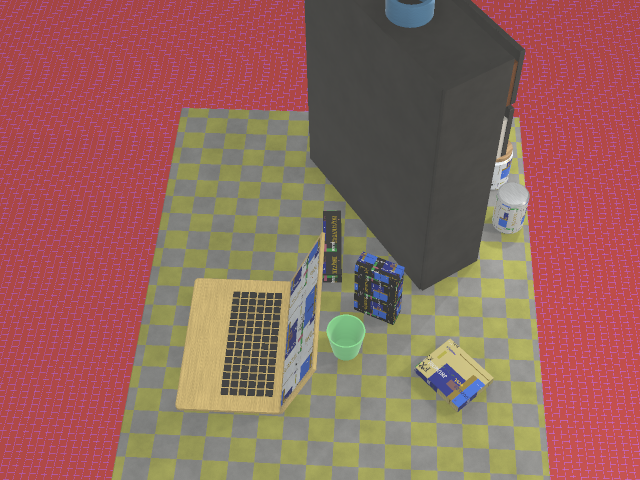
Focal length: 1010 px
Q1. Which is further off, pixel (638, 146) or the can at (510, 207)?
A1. Pixel (638, 146)

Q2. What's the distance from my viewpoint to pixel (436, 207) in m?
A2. 2.07 meters

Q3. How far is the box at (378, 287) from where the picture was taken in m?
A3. 2.17 meters

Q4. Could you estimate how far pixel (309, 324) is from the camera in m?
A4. 2.06 meters

